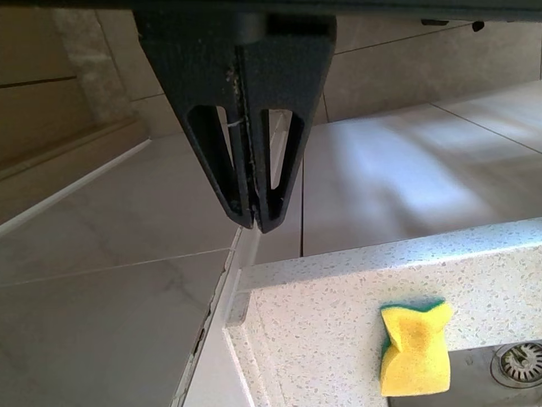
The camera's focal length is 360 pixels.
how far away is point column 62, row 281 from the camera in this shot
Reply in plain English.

In camera coordinates, point column 62, row 281 has a depth of 39.4 cm.

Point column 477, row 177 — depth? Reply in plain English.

From where the picture was taken, point column 477, row 177 is about 50.4 cm away.

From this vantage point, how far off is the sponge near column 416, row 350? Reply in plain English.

In camera coordinates, the sponge near column 416, row 350 has a depth of 30.7 cm.

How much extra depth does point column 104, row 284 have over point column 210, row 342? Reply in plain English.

Along the viewing axis, point column 104, row 284 lies beyond point column 210, row 342 by 10.7 cm.

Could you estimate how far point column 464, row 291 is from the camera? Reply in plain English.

From the viewpoint of this photo, point column 464, row 291 is 30.5 cm away.

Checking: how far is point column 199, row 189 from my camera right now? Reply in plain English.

From where the picture was taken, point column 199, row 189 is about 60.2 cm away.

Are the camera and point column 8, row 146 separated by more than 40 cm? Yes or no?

Yes

